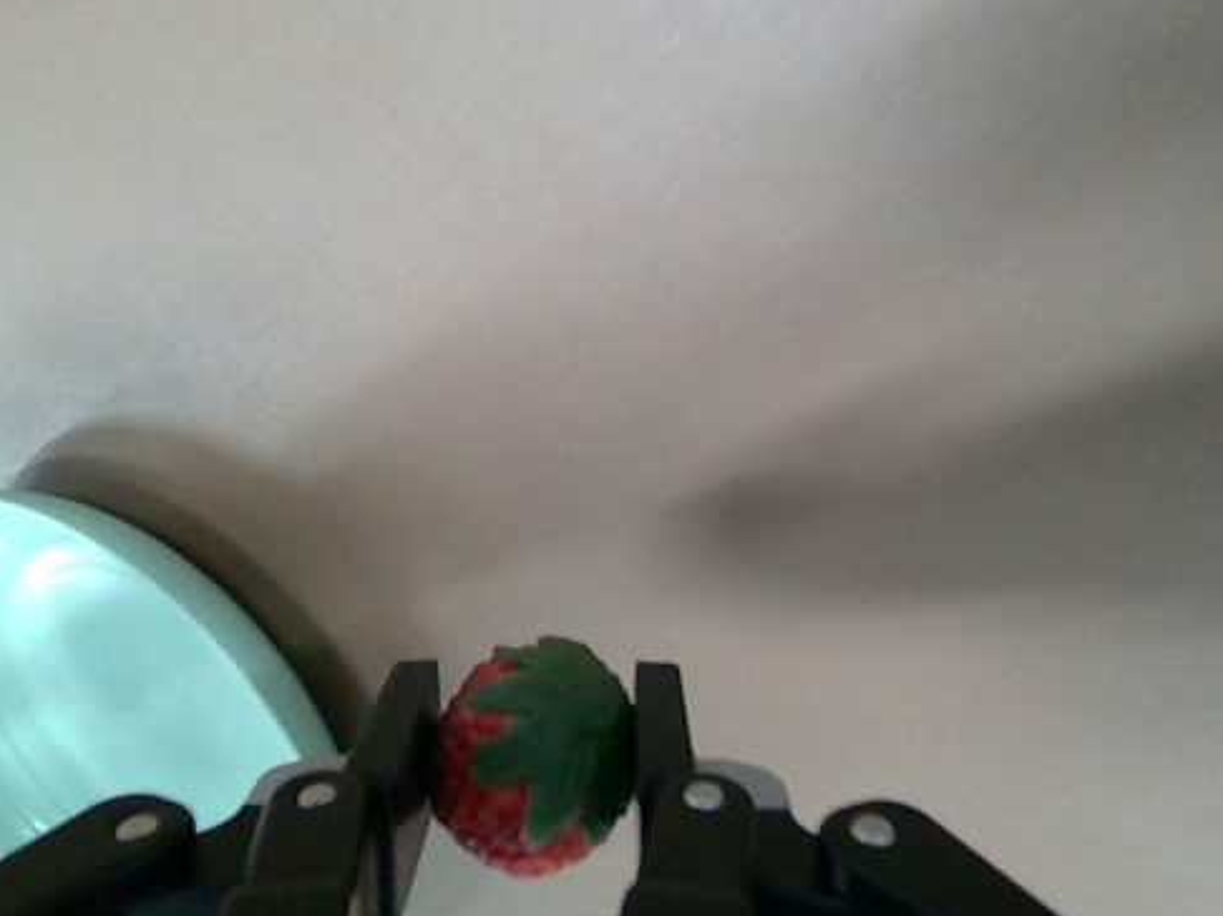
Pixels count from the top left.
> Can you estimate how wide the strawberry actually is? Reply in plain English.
The width across the strawberry works out to 2.9 centimetres.
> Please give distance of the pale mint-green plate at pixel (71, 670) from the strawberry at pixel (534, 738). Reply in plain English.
The vector from the pale mint-green plate at pixel (71, 670) to the strawberry at pixel (534, 738) has a length of 29.1 centimetres.
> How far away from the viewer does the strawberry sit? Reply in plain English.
The strawberry is at a depth of 13.7 centimetres.
